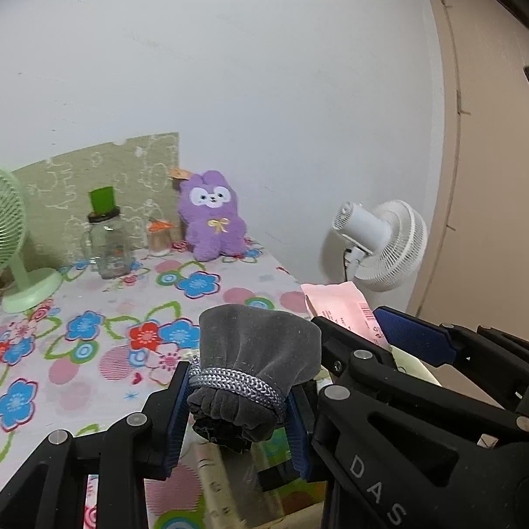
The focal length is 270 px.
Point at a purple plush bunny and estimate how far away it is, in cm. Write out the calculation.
Location: (207, 207)
Edges: (186, 222), (237, 209)
Size in pixels = sqrt((237 - 186)^2 + (222 - 209)^2) = 53 px
Actual size: about 11.7 cm
Depth = focal length * actual size / size in pixels = 270 * 11.7 / 53 = 59.6 cm
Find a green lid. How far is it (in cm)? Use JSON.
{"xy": [100, 197], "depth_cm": 44.7}
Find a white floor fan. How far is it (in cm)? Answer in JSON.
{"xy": [386, 239], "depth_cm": 64.8}
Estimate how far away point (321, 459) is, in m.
0.061
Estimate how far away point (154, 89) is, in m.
0.453
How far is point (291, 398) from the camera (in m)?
0.090
